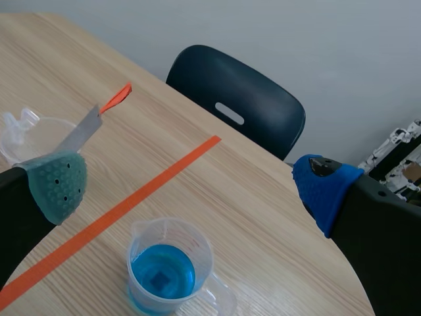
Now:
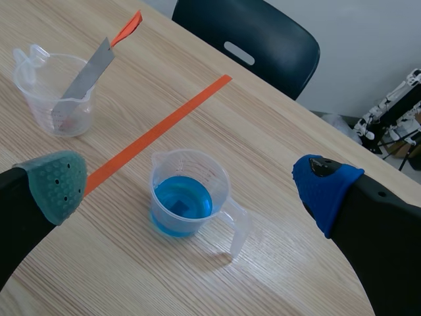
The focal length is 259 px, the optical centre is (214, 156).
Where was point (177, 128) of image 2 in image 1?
[163, 189]
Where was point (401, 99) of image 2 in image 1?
[387, 155]
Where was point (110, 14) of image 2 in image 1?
[107, 77]
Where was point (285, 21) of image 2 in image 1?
[272, 86]
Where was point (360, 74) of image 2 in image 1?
[346, 131]
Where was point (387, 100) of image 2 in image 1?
[374, 156]
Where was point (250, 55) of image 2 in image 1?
[240, 115]
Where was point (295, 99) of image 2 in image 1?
[283, 159]
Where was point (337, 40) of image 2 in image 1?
[322, 101]
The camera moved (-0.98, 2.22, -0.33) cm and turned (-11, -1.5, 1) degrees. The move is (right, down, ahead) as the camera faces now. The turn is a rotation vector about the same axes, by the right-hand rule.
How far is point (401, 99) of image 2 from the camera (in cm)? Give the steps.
Match in image 1: (387, 155)
Lens distortion: small
With the camera's turn undone = (387, 155) rotated by (11, 1.5, -1) degrees = (400, 101)
Disparity in y = 101 - 99 = 2 px, too small to triangulate
Depth ~ 159.2 cm
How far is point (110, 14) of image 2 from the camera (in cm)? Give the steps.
Match in image 1: (107, 77)
Lens distortion: small
With the camera's turn undone = (107, 77) rotated by (11, 1.5, -1) degrees = (105, 22)
Disparity in y = 22 - 14 = 8 px, too small to triangulate
Depth ~ 58.0 cm
